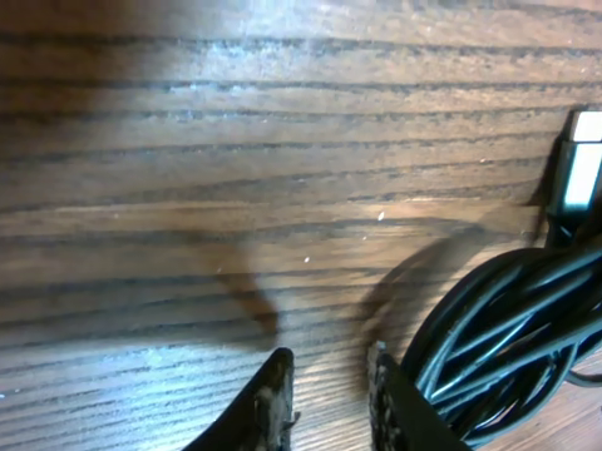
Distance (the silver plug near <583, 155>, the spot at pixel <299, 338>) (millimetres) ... 90
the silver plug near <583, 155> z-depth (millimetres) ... 102
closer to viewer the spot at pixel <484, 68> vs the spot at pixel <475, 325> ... spot at pixel <484, 68>
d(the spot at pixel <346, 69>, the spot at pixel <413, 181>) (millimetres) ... 31
